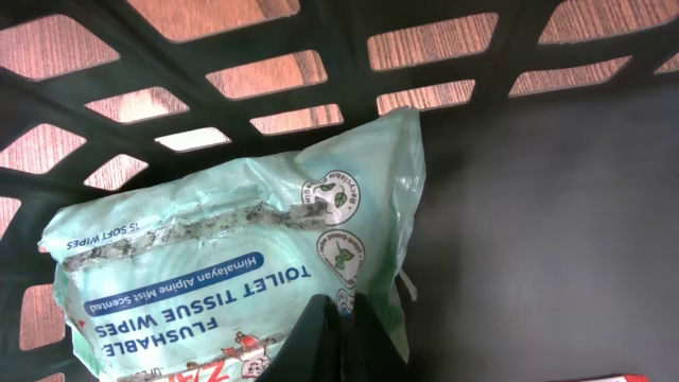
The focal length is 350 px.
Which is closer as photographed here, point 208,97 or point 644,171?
point 208,97

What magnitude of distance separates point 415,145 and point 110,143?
0.08 metres

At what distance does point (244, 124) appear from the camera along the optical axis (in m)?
0.09

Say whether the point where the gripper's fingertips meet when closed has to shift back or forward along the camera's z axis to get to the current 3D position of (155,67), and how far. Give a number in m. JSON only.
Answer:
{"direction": "back", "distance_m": 0.024}

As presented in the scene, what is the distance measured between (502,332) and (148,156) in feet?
0.40

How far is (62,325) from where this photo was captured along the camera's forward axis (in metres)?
0.10

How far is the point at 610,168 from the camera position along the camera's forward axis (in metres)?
0.11

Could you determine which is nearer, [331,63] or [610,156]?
[331,63]

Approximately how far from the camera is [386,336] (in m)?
0.07

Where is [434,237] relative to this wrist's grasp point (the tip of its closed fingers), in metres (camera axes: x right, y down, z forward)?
(0.033, -0.018, 0.020)

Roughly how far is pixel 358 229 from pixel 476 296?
54mm

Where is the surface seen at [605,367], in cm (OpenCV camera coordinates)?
(8.1, 5.4, 10.4)

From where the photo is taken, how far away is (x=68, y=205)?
101 mm

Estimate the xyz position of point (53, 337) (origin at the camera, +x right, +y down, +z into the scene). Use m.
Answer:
(-0.087, 0.045, 0.104)

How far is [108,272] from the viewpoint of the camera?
0.299ft

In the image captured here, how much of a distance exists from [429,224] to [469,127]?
0.04 m

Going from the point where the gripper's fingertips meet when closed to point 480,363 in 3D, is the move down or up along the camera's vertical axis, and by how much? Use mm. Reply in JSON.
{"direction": "down", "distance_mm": 21}

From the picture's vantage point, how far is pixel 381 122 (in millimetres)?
93

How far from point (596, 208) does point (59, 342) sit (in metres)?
0.17

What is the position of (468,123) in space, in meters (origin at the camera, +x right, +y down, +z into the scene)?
(0.042, -0.022, 0.112)

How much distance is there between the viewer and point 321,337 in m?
0.07

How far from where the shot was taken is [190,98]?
0.08 m

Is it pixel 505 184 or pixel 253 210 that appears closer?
pixel 253 210

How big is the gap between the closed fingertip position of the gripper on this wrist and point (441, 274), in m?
0.04

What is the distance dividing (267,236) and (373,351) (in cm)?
4.1
